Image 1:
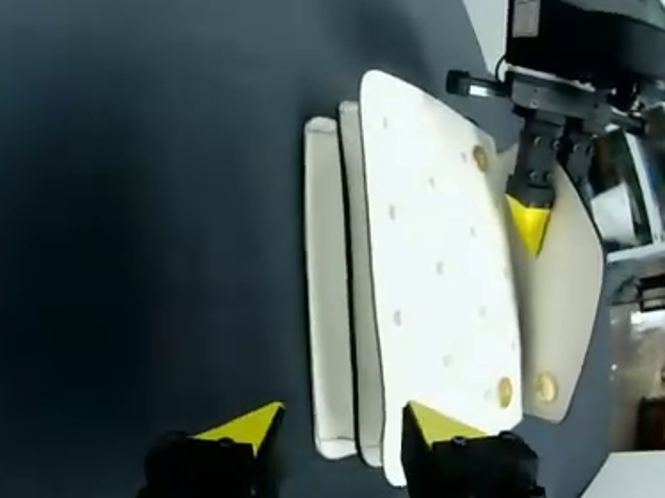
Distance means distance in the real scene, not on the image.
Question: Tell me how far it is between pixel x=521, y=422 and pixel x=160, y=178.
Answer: I'd say 35 centimeters.

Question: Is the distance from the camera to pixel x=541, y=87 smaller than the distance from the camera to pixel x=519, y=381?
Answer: Yep

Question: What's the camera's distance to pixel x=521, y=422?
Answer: 30 centimeters or so.

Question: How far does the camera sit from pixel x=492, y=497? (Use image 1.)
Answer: Its depth is about 6 centimeters.

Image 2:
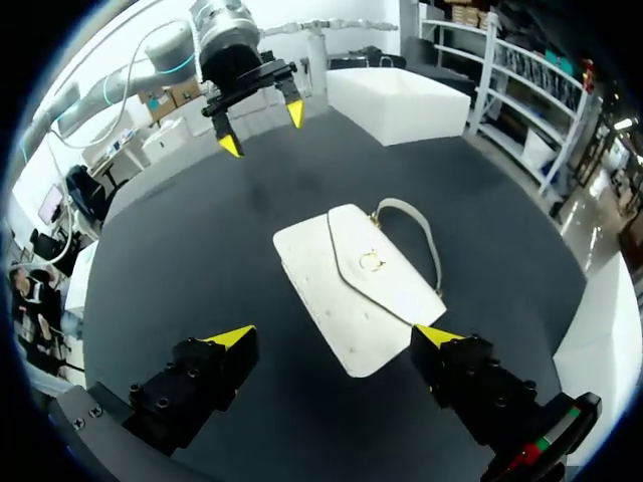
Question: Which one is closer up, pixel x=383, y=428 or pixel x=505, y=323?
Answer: That would be pixel x=383, y=428.

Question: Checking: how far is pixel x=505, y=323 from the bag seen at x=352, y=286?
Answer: Around 26 centimeters.

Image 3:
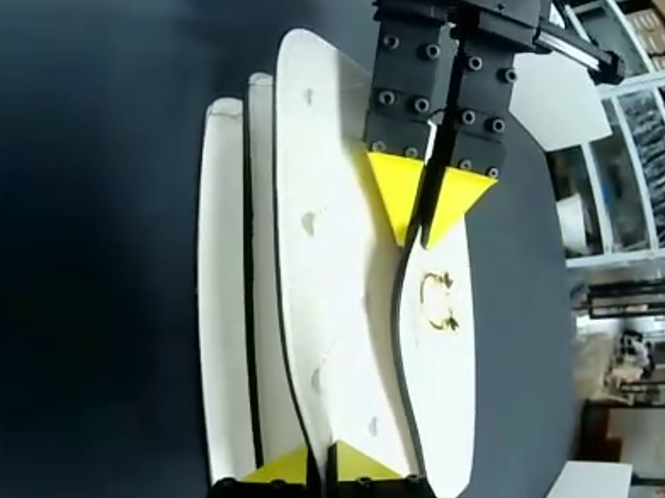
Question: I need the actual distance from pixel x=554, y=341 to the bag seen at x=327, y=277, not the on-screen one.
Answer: Just about 48 centimeters.

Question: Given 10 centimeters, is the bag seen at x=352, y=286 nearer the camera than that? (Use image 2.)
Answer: Nope

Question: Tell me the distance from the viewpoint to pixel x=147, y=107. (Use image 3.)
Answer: About 13 centimeters from the camera.

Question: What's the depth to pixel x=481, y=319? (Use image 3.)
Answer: 28 centimeters or so.

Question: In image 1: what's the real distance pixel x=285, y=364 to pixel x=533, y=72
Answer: They're about 20 centimeters apart.

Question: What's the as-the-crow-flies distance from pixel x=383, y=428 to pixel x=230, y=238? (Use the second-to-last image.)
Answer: Around 37 centimeters.

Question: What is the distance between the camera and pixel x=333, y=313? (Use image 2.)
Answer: Its depth is about 21 centimeters.

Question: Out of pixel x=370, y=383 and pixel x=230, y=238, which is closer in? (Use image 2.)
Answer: Pixel x=370, y=383 is closer.

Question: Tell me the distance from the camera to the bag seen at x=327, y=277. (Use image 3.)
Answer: It's about 12 centimeters away.

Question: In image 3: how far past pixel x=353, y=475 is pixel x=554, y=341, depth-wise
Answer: Something like 36 centimeters.

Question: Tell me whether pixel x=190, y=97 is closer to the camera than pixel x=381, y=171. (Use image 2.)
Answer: Nope

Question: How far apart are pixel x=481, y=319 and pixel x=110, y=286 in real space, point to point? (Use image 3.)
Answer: roughly 27 centimeters

